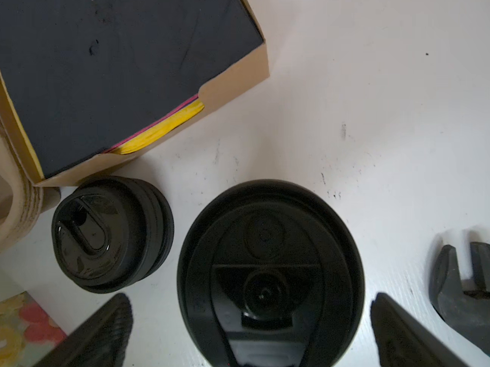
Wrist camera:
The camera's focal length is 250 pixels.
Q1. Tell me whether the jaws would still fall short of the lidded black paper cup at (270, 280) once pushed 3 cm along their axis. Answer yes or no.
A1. No.

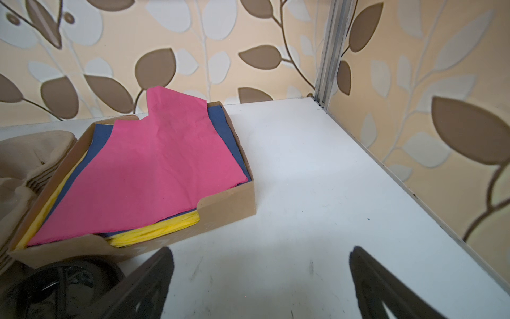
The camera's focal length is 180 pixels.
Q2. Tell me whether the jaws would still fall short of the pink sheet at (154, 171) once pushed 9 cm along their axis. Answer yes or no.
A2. Yes.

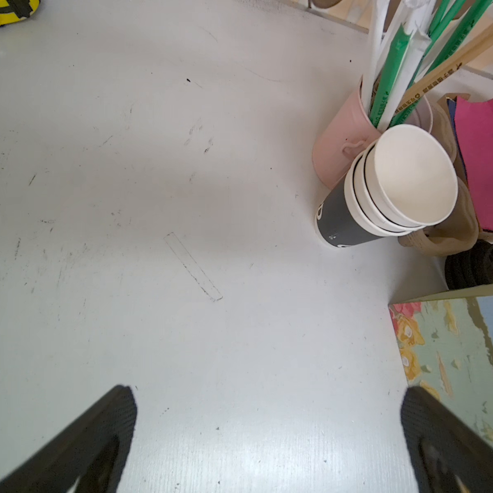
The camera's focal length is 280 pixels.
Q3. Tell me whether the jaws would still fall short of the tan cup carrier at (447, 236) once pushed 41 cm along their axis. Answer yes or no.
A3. No.

